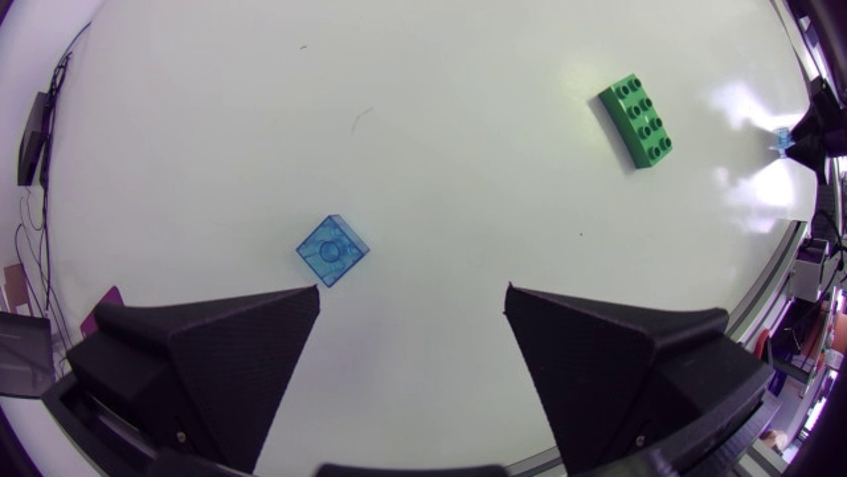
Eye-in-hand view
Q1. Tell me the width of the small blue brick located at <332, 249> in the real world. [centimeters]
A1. 3

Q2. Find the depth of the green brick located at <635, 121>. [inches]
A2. 6

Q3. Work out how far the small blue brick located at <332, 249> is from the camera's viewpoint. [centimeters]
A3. 17

